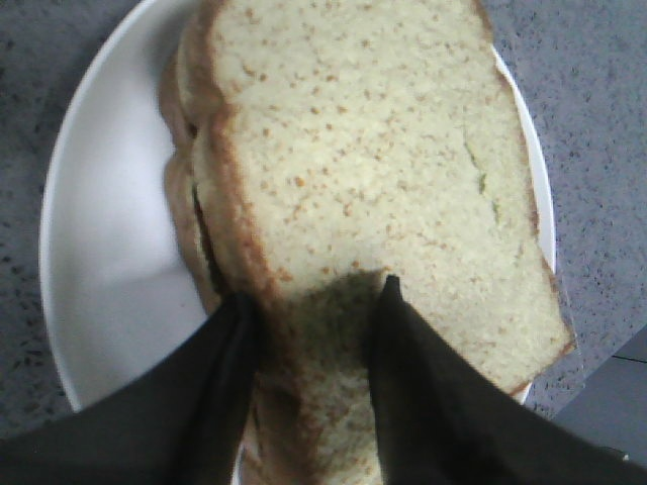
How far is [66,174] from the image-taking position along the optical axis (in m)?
0.115

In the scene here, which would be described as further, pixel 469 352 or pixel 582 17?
pixel 582 17

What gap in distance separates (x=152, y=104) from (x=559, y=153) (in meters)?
0.198

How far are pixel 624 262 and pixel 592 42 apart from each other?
0.120 metres

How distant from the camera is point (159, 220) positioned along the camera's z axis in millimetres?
134

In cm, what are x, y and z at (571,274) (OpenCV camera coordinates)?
(12.3, 2.7, 24.8)

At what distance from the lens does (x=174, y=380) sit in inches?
3.07

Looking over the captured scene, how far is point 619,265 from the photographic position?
0.273 m

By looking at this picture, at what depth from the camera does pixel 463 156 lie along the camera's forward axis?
15.0 centimetres

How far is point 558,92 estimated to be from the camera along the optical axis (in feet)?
0.812

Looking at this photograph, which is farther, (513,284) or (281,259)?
(513,284)

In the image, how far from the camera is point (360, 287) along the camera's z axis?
12.4cm

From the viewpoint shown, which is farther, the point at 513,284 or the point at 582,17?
the point at 582,17

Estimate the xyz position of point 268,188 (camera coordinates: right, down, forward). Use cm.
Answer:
(-1.3, -0.7, 11.2)

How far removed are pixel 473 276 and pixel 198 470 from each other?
0.334ft

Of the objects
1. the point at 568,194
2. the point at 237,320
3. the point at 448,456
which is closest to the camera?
the point at 448,456

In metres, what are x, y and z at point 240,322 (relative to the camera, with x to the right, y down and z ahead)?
(-0.017, 0.021, 0.103)

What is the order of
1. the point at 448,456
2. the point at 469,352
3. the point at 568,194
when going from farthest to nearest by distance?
the point at 568,194 → the point at 469,352 → the point at 448,456

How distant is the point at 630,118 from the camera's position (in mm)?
285

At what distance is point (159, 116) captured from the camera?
0.440 ft

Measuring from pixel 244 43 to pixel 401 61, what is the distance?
0.047 meters

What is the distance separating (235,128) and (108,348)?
63 millimetres

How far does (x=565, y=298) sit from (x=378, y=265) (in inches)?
6.20
